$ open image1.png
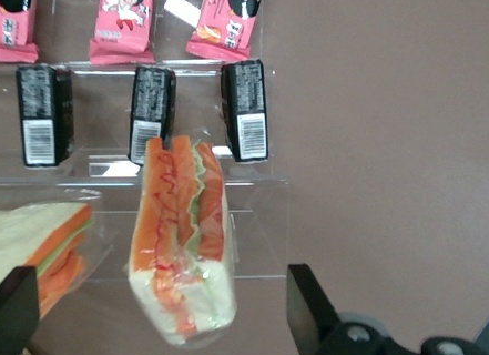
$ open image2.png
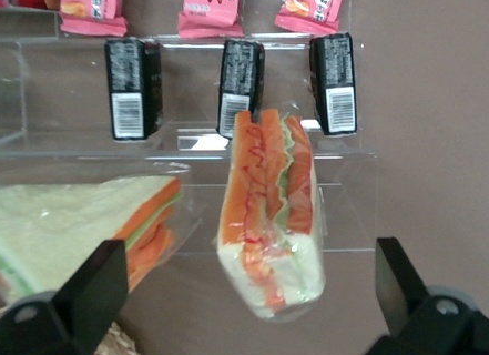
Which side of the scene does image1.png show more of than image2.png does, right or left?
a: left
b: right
b
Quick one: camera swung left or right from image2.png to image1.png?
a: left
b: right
b
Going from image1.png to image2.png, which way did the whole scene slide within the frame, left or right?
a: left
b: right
b
